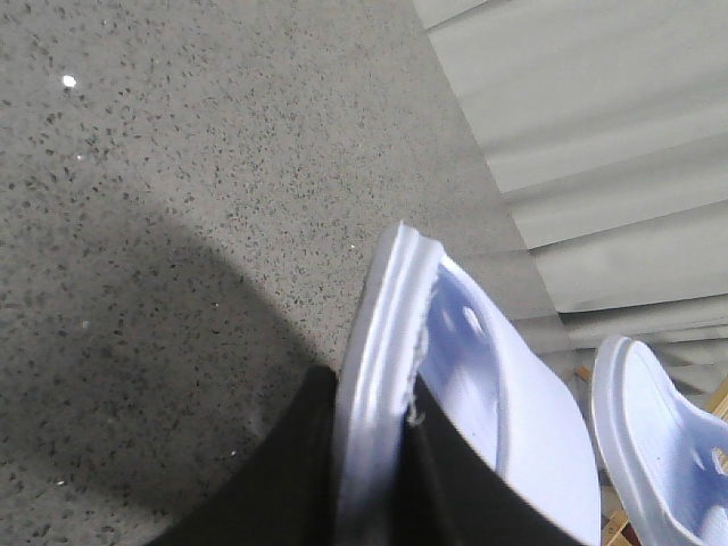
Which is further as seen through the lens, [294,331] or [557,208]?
[557,208]

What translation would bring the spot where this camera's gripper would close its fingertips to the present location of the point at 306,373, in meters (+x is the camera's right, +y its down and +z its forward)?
(-0.030, 0.031, 0.174)

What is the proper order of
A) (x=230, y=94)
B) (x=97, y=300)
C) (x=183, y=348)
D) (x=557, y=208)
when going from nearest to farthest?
(x=97, y=300)
(x=183, y=348)
(x=230, y=94)
(x=557, y=208)

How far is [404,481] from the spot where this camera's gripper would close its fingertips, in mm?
28

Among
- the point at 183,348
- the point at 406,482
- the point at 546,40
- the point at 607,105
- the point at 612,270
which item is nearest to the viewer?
the point at 406,482

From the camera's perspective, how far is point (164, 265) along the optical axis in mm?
226

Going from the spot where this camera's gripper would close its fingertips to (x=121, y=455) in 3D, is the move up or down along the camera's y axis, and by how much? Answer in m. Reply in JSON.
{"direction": "down", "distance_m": 0.038}

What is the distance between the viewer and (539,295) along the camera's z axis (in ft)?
2.76

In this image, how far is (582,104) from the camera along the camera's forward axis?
25.38 inches

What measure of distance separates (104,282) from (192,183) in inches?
2.52

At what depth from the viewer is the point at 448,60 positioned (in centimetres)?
59.9

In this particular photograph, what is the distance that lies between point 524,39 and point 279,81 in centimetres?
34.1

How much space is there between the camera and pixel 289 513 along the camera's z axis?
0.07 meters

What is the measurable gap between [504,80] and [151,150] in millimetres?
471

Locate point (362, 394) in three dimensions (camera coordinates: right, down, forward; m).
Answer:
(0.000, 0.024, 0.095)

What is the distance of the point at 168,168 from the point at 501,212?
1.811 ft

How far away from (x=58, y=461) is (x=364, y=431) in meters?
0.13

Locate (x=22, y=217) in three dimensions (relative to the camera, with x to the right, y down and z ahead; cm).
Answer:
(-10.8, -1.0, 17.9)

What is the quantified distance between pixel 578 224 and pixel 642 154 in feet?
0.48

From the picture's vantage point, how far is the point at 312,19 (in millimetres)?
368

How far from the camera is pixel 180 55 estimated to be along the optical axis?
25.4cm

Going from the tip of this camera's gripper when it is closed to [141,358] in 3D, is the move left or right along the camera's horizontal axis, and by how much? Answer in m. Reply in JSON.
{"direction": "left", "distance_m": 0.082}

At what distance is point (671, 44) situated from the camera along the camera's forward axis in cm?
58.3

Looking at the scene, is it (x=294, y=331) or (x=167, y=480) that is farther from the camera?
(x=294, y=331)

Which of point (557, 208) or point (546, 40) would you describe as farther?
point (557, 208)

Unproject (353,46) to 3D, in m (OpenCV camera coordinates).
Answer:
(-0.008, -0.151, 0.417)

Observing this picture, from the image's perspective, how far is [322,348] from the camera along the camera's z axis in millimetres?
315
